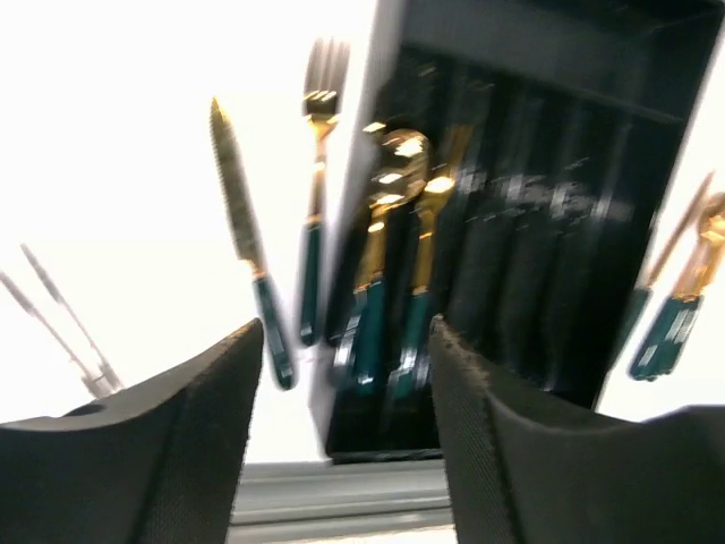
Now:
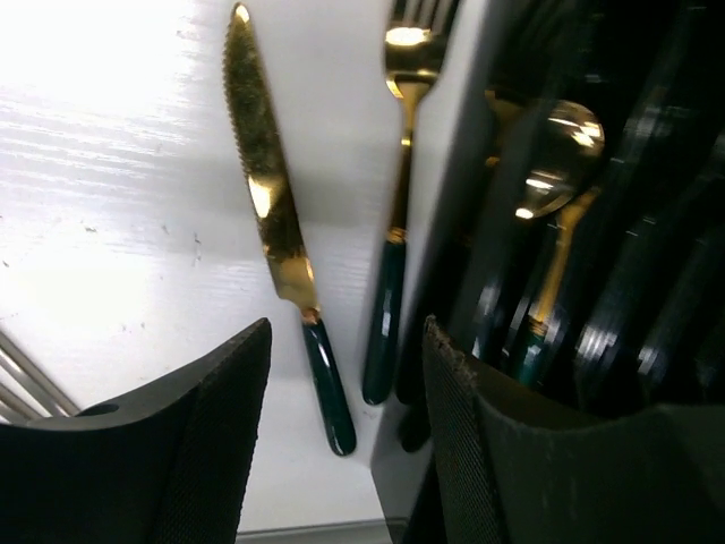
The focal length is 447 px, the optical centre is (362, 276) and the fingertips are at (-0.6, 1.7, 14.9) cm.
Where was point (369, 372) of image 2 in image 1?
[304, 324]
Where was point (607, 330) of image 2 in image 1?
[469, 292]
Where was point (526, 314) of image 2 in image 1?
[409, 279]
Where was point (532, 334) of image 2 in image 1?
[416, 294]
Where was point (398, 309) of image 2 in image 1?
[320, 272]
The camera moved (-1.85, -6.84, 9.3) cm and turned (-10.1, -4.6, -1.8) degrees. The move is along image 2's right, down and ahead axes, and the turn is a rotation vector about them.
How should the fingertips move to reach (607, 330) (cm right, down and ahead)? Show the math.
Match in image 1: (469, 292)
Lens distortion: small
With the camera's turn undone = (469, 292) rotated by (10.1, 4.6, 1.8) degrees = (510, 216)
Disparity in y = 216 - 330 = -114 px
Pixels from centre = 216 - 276 = -60 px
Depth = (focal length * move down - pixels from centre * move ahead) / disparity = (447 * (-6.84) - (-60) * 9.3) / (-114) = (-3057.48 - (-558)) / (-114) = -2499.48 / (-114) = 21.9 cm
Right of the camera ≈ 12.2 cm
Down from the camera ≈ 2.7 cm
Offset = (right, down, depth) - fingertips = (12.2, 2.7, 21.9) - (-0.6, 1.7, 14.9) = (12.8, 1.0, 7.0) cm
Between the fingers? no
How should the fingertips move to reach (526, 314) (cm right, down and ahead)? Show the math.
Match in image 1: (409, 279)
Lens distortion: small
With the camera's turn undone = (409, 279) rotated by (10.1, 4.6, 1.8) degrees = (448, 201)
Disparity in y = 201 - 314 = -113 px
Pixels from centre = 201 - 276 = -75 px
Depth = (focal length * move down - pixels from centre * move ahead) / disparity = (447 * (-6.84) - (-75) * 9.3) / (-113) = (-3057.48 - (-697.5)) / (-113) = -2359.98 / (-113) = 20.9 cm
Right of the camera = (x - centre x) * depth / focal length = (526 - 362) * 20.9 / 447 = 7.7 cm
Down from the camera = (y - centre y) * depth / focal length = (314 - 276) * 20.9 / 447 = 1.8 cm
Offset = (right, down, depth) - fingertips = (7.7, 1.8, 20.9) - (-0.6, 1.7, 14.9) = (8.3, 0.1, 6.0) cm
Between the fingers? no
